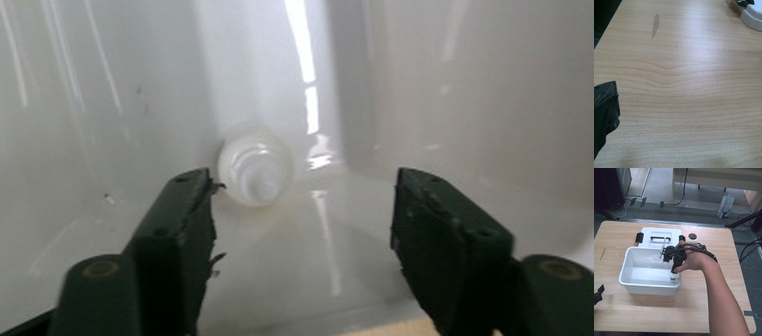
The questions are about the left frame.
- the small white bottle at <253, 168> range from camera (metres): 0.17
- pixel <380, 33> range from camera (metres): 0.20
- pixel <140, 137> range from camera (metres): 0.19
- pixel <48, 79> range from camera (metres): 0.18
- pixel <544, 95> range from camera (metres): 0.12
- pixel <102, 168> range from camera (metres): 0.19
